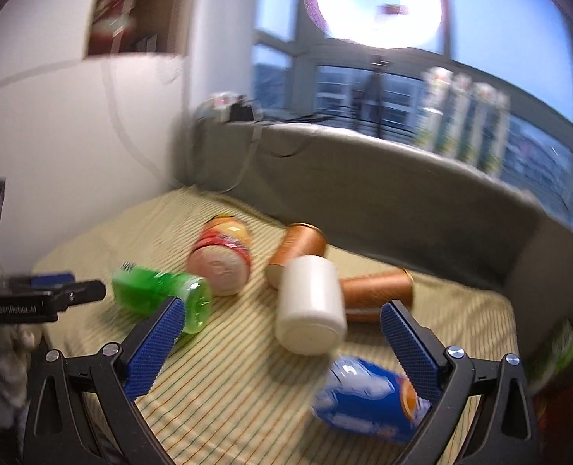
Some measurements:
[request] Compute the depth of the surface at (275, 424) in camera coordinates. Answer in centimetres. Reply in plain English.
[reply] The distance from the camera to the surface at (275, 424) is 16.0 cm.
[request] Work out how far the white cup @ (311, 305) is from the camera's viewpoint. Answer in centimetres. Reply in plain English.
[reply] Relative to the camera, the white cup @ (311, 305) sits at a depth of 21.3 cm.
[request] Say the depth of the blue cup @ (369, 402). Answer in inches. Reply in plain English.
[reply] Seen from the camera, the blue cup @ (369, 402) lies at a depth of 5.2 in.
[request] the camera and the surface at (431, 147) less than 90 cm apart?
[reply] Yes
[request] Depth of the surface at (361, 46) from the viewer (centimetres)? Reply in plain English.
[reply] The depth of the surface at (361, 46) is 85.6 cm.
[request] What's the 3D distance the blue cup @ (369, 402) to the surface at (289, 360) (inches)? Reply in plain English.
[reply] From the blue cup @ (369, 402) to the surface at (289, 360) it is 4.3 in.
